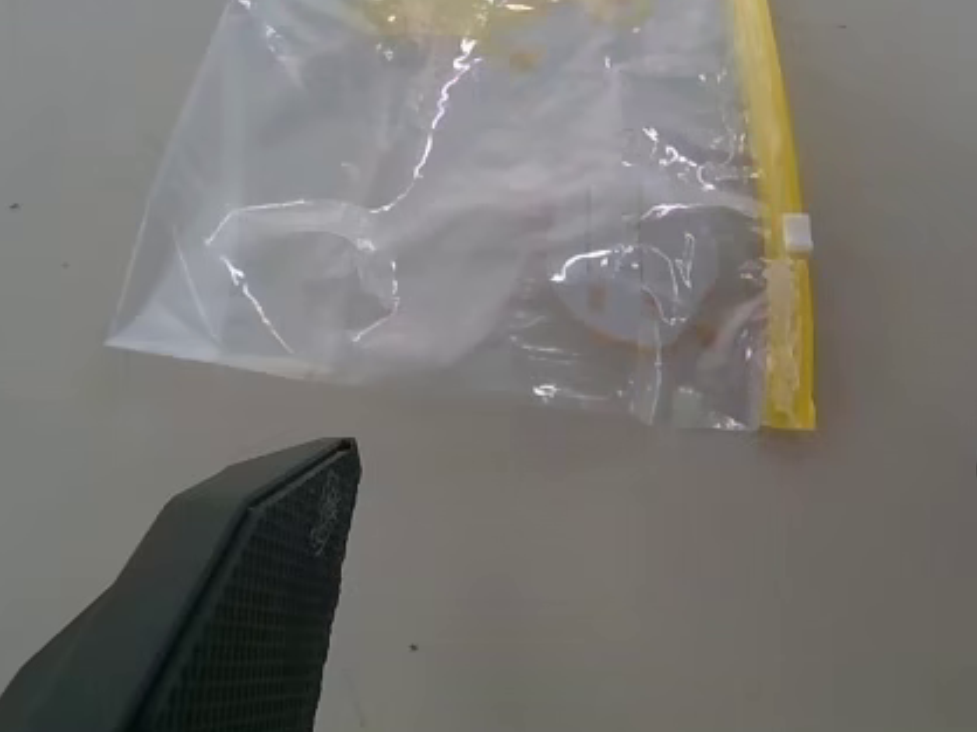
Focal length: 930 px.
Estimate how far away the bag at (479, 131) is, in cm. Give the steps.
Physical size ~ 15.5 cm
Opposite edges: (195, 84), (797, 184)
Size in pixels = sqrt((797 - 195)**2 + (184 - 84)**2) = 610 px
Depth = focal length * physical size / size in pixels = 930 * 15.5 / 610 = 23.6 cm
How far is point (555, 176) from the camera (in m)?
0.22
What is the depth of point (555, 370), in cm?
18.9
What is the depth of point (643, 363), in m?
0.19
